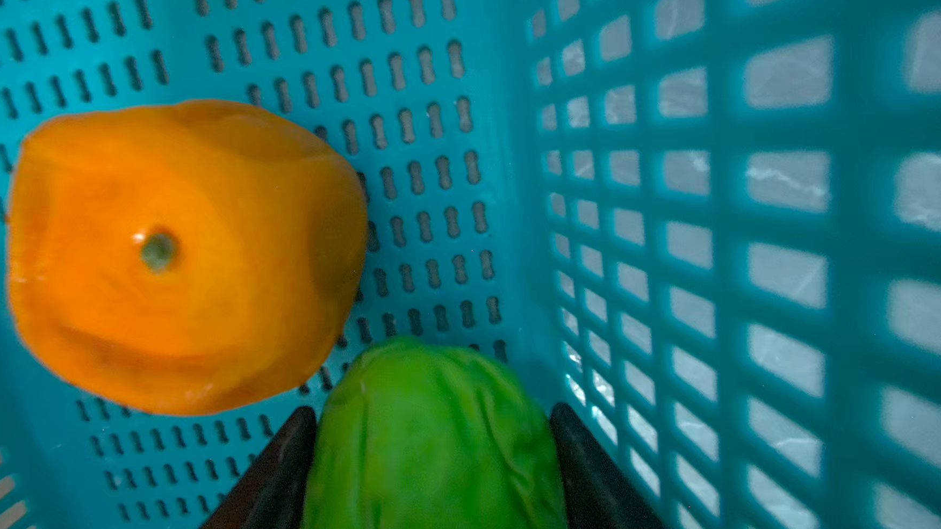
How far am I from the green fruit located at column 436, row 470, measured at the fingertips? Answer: About 3.0 centimetres
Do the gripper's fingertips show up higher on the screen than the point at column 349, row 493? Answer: Yes
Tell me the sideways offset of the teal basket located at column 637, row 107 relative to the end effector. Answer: Right by 3.5 centimetres
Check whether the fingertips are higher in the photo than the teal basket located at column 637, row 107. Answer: No
